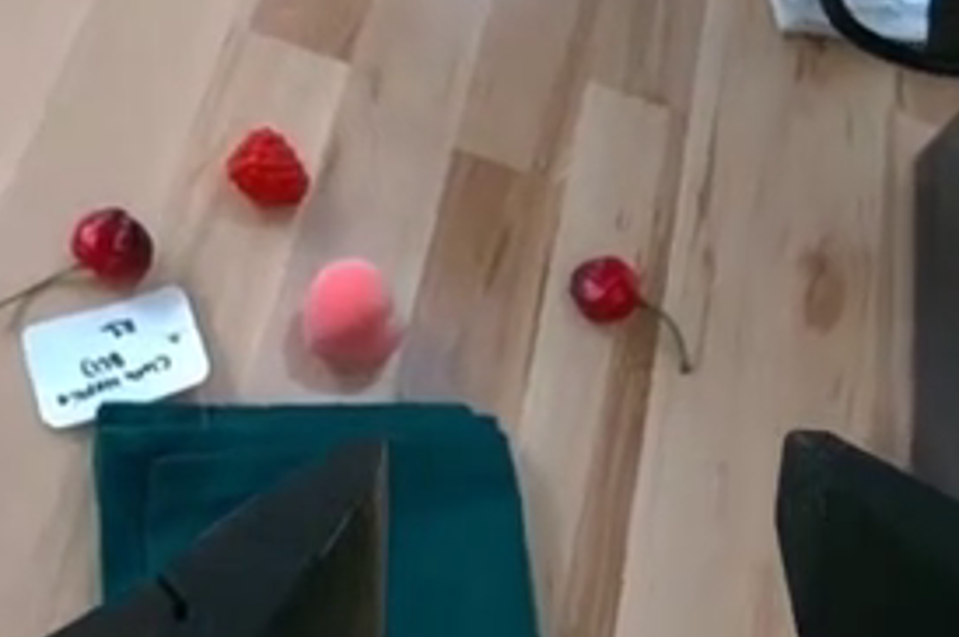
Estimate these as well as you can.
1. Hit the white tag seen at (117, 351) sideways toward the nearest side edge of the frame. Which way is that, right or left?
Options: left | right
left
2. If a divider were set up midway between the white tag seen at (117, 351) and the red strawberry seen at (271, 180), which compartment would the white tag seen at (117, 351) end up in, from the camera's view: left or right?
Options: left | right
left
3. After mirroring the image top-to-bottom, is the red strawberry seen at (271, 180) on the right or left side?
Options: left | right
left
